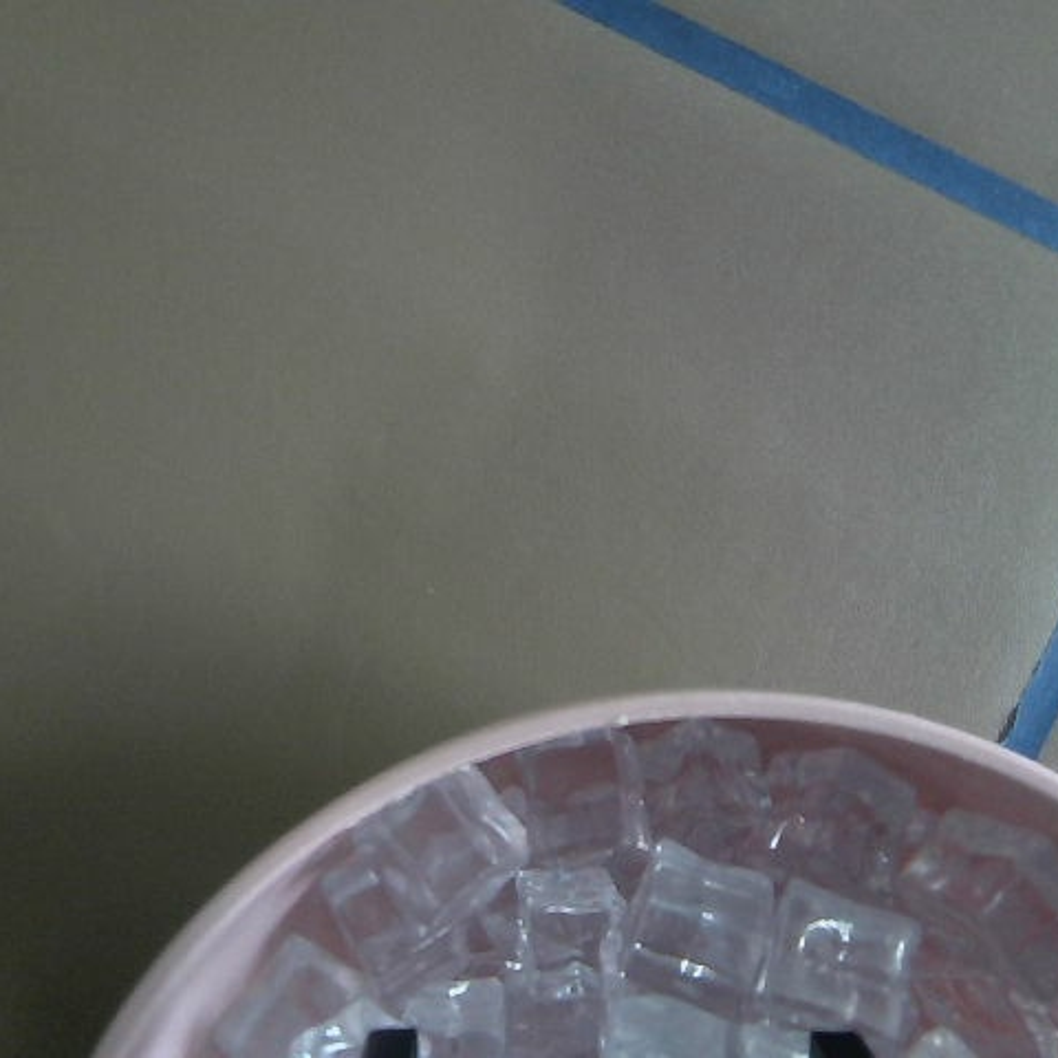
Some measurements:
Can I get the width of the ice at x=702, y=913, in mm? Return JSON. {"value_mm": 26}
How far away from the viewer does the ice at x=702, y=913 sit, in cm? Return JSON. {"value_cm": 19.0}
